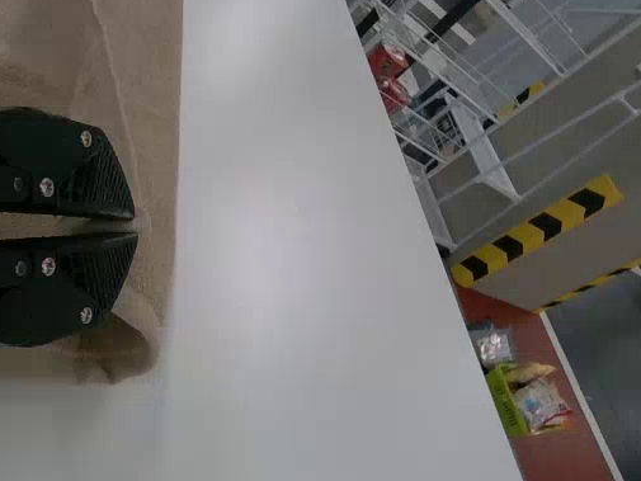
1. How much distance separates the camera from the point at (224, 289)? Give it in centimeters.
34.1
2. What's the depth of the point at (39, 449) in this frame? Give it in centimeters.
21.7
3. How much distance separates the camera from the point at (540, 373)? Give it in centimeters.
191.2
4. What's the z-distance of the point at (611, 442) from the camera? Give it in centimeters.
268.6
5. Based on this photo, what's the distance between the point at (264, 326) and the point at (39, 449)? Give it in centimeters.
15.9
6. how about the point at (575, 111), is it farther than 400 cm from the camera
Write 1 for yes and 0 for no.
0
